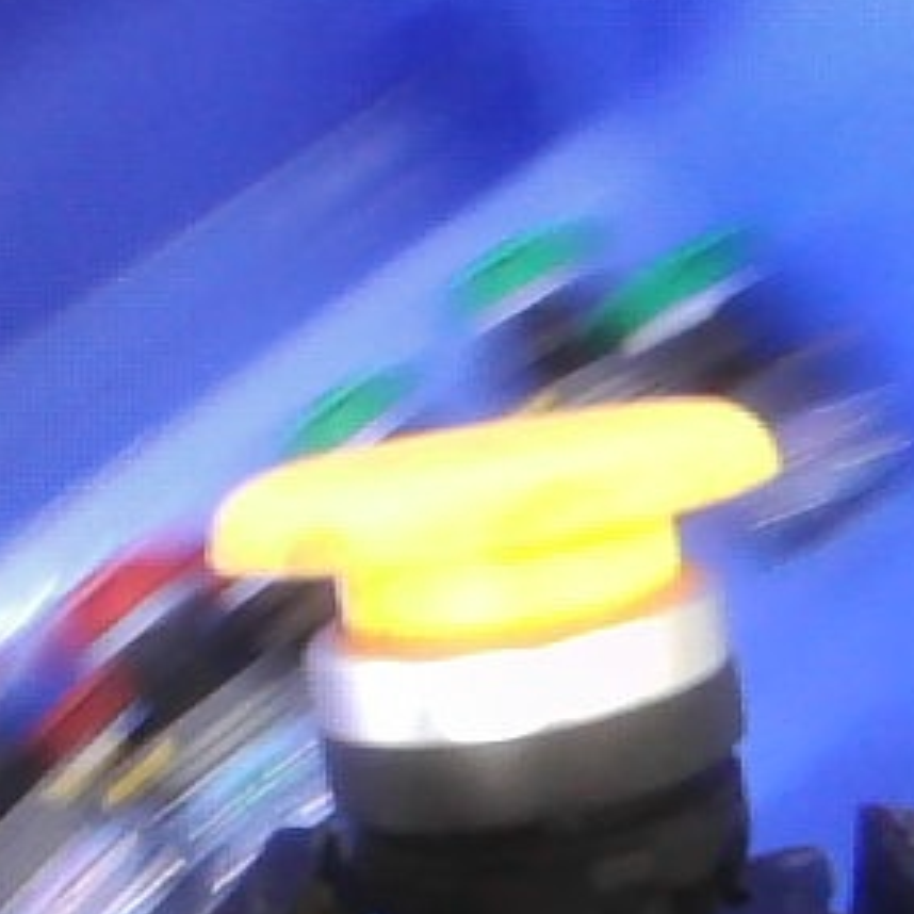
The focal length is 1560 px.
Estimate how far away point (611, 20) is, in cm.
33.9
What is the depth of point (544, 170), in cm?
42.7
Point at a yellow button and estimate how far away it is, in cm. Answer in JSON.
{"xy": [500, 532], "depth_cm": 9.1}
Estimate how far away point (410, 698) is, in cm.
9.4
